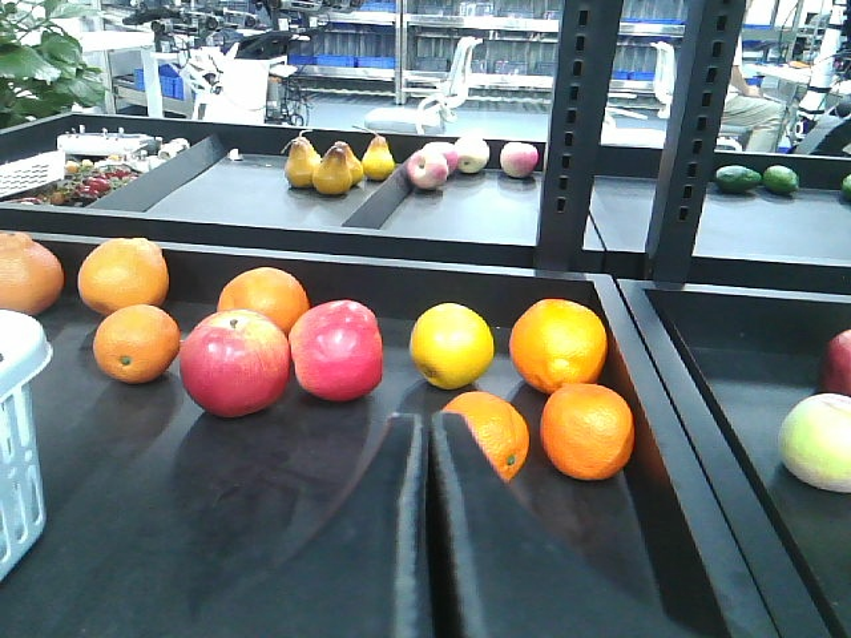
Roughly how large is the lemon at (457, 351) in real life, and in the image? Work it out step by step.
Physical size ≈ 8.2 cm
Endpoints: (420, 315), (481, 375)
Apparent size = sqrt((481 - 420)^2 + (375 - 315)^2) = 86 px
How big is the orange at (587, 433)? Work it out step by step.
Physical size ≈ 7.3 cm
Endpoints: (587, 384), (587, 479)
Apparent size = 479 - 384 = 95 px
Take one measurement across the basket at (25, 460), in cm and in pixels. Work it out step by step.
Physical size ≈ 15.2 cm
Endpoints: (25, 315), (25, 550)
Apparent size = 550 - 315 = 235 px
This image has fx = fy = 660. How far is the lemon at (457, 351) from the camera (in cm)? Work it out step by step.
Distance = focal length * physical size / apparent size = 660 * 8.2 / 86 = 62.9 cm
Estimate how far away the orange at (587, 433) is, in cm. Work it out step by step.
Distance = focal length * physical size / apparent size = 660 * 7.3 / 95 = 50.7 cm
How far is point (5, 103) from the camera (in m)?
2.12
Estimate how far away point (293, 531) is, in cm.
47.0
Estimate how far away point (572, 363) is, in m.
0.61
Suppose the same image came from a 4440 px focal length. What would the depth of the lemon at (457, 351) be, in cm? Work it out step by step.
Distance = focal length * physical size / apparent size = 4440 * 8.2 / 86 = 423.3 cm
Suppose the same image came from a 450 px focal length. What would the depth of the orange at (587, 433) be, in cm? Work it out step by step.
Distance = focal length * physical size / apparent size = 450 * 7.3 / 95 = 34.6 cm
